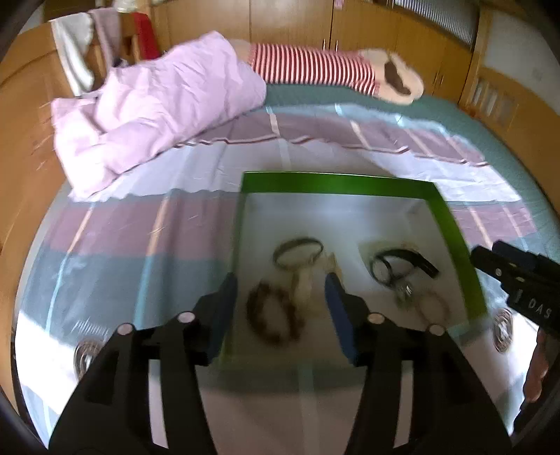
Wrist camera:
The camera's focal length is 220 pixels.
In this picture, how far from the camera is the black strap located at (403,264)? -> Around 257 millimetres
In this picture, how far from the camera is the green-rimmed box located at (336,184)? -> Around 264 millimetres
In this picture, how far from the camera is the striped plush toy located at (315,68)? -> Around 681 millimetres
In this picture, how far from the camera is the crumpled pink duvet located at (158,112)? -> Around 350 millimetres
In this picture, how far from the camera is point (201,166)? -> Around 373 millimetres
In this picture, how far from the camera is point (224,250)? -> Around 268 millimetres
